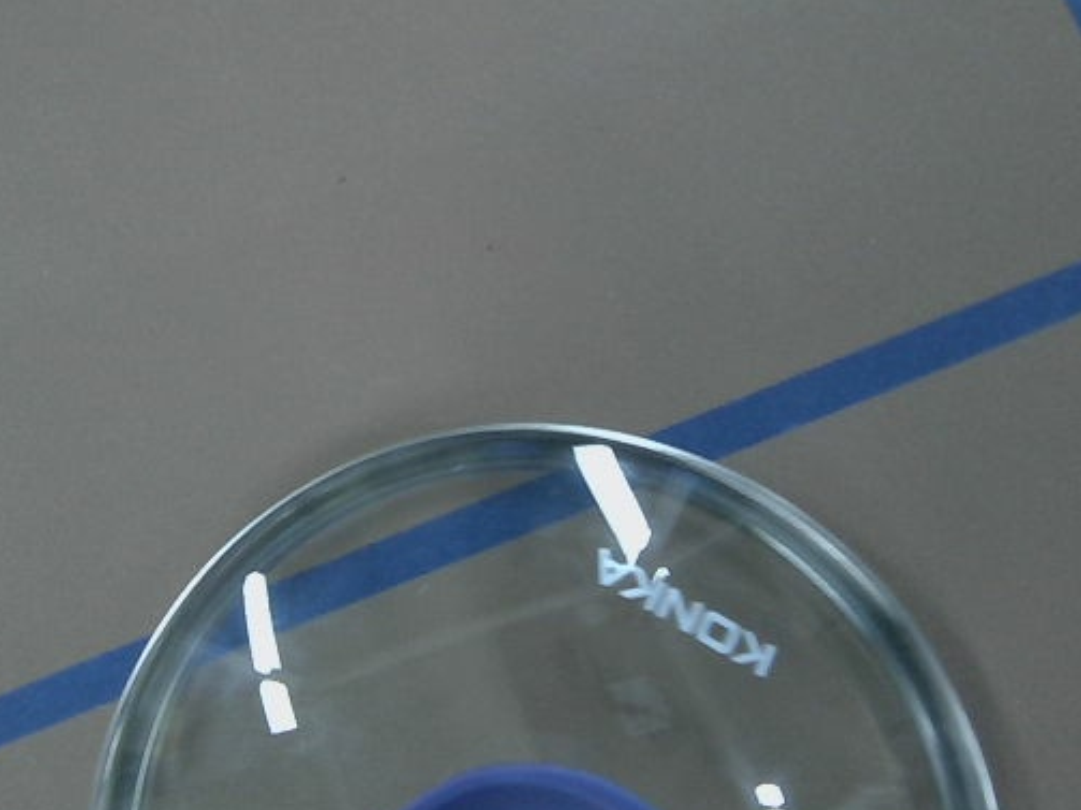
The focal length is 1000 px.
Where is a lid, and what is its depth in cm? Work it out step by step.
Pixel: (506, 671)
Endpoints: (130, 683), (946, 683)
Size in the image = 946 - 130 = 816 px
True size ≈ 16.6 cm
Distance from the camera = focal length · true size / size in the image = 1000 · 16.6 / 816 = 20.3 cm
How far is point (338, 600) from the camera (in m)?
0.211
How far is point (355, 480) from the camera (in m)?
0.213
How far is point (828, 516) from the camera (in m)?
0.206
